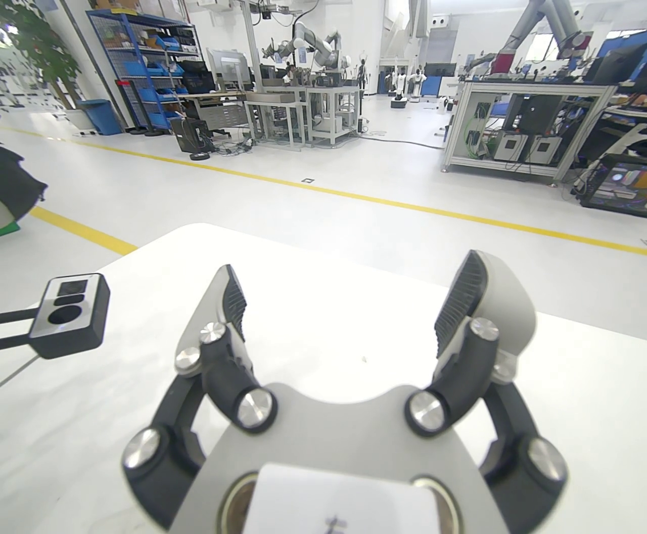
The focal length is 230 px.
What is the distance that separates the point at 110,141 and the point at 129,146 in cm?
54.8

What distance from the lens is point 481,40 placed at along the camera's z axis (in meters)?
4.975

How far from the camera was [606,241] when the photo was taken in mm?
1684

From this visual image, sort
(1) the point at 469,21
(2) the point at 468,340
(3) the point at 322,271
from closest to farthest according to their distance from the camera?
(2) the point at 468,340 → (3) the point at 322,271 → (1) the point at 469,21

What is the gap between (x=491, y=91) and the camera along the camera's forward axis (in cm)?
228.3

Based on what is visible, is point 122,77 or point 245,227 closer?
point 245,227

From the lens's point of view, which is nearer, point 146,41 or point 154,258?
point 154,258

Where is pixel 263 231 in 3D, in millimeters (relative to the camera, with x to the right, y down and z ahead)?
(-634, -146, 1787)

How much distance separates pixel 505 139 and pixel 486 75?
761 millimetres

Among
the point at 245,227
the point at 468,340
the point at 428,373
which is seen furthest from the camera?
the point at 245,227

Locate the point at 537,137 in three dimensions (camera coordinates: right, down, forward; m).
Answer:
(2.082, -1.198, 2.412)

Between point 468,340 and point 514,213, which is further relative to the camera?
point 514,213

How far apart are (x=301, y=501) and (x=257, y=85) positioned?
475.2 centimetres

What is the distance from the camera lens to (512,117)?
2722 mm

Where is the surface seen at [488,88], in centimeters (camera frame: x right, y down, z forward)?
(147.5, -163.7, 228.4)

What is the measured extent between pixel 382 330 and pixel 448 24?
756.3 centimetres

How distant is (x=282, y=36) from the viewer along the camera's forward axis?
3314 millimetres

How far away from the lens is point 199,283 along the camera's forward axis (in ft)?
1.360

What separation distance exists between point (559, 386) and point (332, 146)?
389.6 centimetres

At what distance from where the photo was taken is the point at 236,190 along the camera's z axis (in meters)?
2.380

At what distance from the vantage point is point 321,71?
347.4 centimetres

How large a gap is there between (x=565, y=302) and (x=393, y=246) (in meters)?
1.000

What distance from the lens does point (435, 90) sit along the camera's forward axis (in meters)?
5.967
